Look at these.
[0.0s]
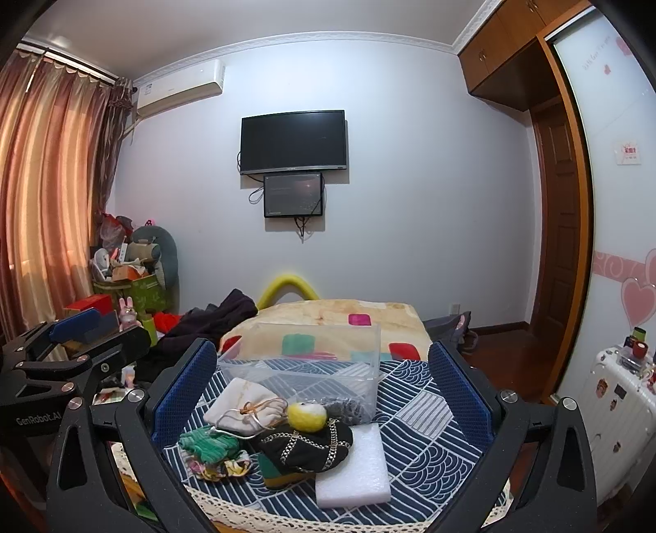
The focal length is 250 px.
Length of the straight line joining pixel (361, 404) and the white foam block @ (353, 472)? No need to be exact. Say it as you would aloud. Twelve centimetres
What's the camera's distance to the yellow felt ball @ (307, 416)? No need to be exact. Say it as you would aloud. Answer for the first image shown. Twenty-six centimetres
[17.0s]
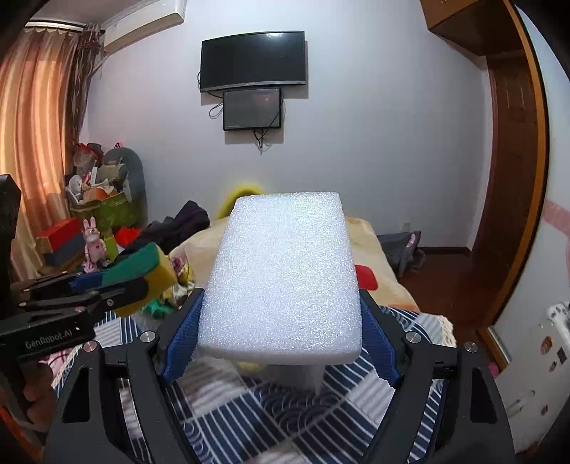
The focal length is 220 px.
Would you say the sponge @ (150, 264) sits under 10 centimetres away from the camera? No
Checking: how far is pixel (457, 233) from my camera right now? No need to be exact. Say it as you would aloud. One hundred sixty-one centimetres
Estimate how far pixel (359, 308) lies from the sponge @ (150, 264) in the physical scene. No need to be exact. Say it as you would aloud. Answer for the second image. Fifteen centimetres
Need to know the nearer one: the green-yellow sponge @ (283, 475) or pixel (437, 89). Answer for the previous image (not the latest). The green-yellow sponge @ (283, 475)
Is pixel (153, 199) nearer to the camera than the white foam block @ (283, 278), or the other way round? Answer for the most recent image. The white foam block @ (283, 278)
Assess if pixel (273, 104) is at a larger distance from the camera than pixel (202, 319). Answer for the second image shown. Yes
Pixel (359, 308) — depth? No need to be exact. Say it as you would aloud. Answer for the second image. Nine centimetres
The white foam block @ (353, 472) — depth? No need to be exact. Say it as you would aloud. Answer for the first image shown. Twenty-one centimetres
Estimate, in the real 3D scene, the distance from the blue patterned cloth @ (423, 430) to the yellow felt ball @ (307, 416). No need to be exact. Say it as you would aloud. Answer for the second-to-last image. Sixteen centimetres
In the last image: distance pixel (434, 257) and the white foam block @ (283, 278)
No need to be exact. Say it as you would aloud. Two hundred twelve centimetres
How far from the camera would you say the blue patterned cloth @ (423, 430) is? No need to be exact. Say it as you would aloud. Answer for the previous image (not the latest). Twenty-eight centimetres
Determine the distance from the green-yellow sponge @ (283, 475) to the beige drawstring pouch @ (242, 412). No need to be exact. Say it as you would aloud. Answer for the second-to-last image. Ten centimetres
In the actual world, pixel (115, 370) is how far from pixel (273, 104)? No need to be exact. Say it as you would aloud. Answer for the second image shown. One hundred fifty centimetres
